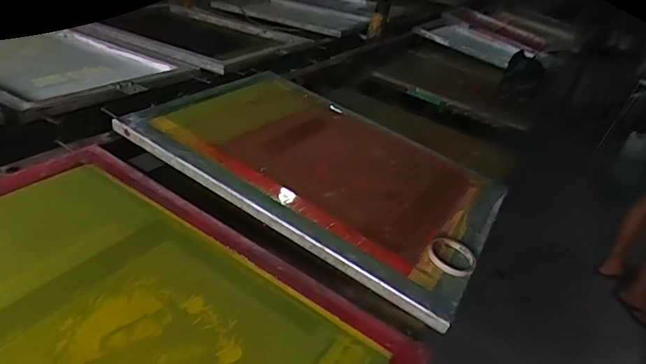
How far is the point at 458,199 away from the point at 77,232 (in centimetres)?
78.4

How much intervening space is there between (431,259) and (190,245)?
425 millimetres

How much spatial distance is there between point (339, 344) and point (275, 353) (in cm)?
8.8

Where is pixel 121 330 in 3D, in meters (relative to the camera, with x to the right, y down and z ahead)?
(-0.247, 0.182, 0.557)

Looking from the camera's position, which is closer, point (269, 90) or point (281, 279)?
point (281, 279)

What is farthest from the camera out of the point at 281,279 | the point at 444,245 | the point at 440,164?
the point at 440,164

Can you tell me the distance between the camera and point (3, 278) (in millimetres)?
565

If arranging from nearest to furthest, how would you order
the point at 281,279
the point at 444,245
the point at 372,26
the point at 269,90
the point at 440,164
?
1. the point at 281,279
2. the point at 444,245
3. the point at 440,164
4. the point at 269,90
5. the point at 372,26

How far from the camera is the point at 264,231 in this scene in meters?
0.828

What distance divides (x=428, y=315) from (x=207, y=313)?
34.3 centimetres

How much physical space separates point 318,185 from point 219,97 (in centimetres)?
39.4

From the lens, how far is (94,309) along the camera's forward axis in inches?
22.38

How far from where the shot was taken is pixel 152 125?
0.967 metres

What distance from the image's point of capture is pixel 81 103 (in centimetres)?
99.1

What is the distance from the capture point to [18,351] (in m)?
0.502

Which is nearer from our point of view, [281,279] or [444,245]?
[281,279]

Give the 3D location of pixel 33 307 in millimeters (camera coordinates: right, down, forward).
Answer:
(-350, 152, 547)

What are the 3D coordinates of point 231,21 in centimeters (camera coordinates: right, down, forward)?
(-42.5, -74.3, 209.3)

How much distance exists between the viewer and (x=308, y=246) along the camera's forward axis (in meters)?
0.794

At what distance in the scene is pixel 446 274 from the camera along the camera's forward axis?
2.648ft

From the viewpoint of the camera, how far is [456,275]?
80.0 cm

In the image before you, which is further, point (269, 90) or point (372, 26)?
point (372, 26)

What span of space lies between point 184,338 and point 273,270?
7.26 inches
